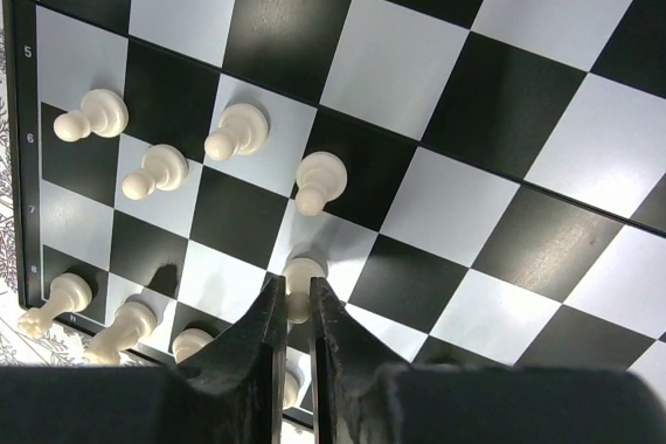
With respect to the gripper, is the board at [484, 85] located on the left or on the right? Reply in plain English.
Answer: With the gripper as reference, the board at [484, 85] sits to the right.
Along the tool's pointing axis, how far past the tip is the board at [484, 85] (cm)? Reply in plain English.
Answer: Counting only the direction the gripper points, the board at [484, 85] is ahead of the jaw tips by 2.7 cm.
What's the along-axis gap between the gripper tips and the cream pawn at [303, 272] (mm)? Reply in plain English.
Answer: Ignoring sideways offset, the cream pawn at [303, 272] is ahead of the fingertips along the gripper's pointing direction by 9 mm.
